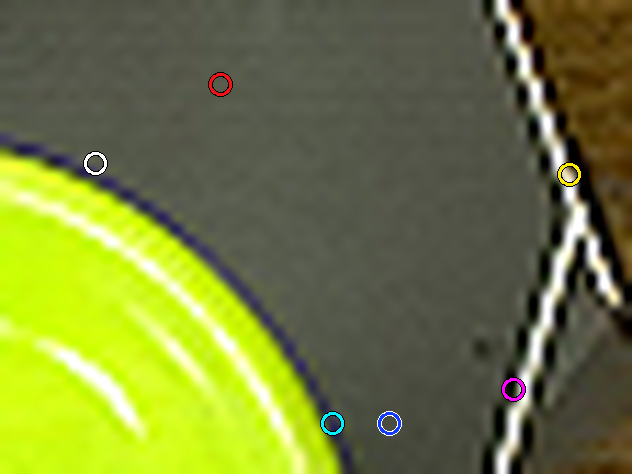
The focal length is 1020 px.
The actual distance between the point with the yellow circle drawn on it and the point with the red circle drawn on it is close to 14.2 cm.
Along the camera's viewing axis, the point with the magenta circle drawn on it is 38.1 cm out.
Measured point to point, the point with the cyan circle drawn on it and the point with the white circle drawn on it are 14.8 cm apart.
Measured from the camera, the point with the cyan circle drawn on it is 39.5 cm away.
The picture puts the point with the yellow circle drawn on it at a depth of 39.9 cm.
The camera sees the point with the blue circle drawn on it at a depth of 39.0 cm.
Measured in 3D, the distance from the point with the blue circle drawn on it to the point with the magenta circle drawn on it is 4.6 cm.
